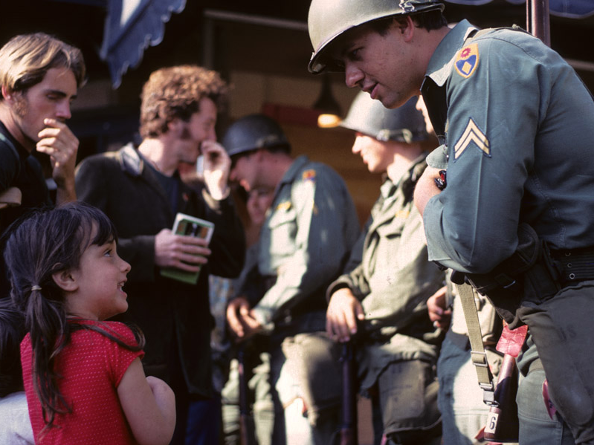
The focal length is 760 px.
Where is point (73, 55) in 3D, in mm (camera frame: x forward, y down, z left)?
(2744, -609, 812)

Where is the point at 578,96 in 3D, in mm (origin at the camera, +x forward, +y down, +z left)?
(1758, -290, -647)

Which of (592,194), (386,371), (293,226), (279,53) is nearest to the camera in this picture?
(592,194)

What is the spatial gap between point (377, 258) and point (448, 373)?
2.61ft

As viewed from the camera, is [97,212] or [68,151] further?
[68,151]

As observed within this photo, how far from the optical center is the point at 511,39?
5.82 ft

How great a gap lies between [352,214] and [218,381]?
54.5 inches

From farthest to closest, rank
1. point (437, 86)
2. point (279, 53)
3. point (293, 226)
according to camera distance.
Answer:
point (279, 53) → point (293, 226) → point (437, 86)

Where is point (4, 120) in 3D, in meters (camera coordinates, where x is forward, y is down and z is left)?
(2.55, -0.34, 0.99)

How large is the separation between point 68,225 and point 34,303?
0.23 meters

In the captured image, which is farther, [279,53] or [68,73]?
[279,53]

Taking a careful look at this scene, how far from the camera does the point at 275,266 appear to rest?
3.97 meters

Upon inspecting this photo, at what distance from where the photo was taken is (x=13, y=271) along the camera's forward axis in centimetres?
197

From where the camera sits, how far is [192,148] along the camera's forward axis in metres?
3.56

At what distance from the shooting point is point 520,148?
1661 mm

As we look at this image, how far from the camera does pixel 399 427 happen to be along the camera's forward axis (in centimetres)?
308

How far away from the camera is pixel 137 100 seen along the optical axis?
5.82 metres

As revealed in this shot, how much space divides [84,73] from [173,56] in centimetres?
297

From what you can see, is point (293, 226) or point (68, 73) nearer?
point (68, 73)

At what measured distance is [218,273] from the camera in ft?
11.5

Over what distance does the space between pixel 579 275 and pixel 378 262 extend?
5.63 ft

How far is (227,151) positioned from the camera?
4659 millimetres

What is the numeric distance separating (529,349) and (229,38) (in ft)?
14.3
